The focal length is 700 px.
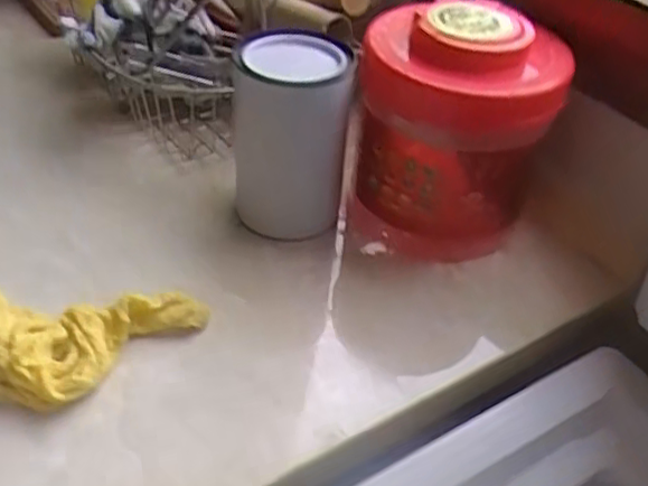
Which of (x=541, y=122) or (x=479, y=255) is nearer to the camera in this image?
(x=541, y=122)

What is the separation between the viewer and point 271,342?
0.534 metres

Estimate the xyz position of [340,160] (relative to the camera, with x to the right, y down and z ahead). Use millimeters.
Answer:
(15, -74, 628)

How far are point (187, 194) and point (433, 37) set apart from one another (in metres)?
0.270

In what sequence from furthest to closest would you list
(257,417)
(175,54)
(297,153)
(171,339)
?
(175,54), (297,153), (171,339), (257,417)

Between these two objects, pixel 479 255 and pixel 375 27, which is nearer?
pixel 375 27

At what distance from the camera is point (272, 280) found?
597 millimetres

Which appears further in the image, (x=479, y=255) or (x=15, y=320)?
(x=479, y=255)

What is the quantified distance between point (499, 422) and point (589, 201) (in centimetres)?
27.9

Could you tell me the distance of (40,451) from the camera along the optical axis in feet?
1.456

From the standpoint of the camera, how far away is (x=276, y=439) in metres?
0.463

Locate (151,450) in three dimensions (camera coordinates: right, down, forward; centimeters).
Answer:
(-11.2, 13.5, 44.6)

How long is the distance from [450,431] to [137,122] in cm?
46.9

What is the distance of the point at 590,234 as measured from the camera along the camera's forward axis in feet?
2.344

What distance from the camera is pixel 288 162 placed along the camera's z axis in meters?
0.619

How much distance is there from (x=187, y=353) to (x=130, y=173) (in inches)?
9.52

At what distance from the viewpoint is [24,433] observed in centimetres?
45.0

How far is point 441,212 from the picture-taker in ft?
1.920

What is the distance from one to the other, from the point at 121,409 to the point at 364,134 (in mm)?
306

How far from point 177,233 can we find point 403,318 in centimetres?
21.7

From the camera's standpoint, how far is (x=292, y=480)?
45.2 centimetres

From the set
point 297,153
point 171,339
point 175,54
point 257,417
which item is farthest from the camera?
point 175,54

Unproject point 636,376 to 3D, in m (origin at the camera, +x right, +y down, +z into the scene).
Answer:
(0.247, 0.106, 0.565)
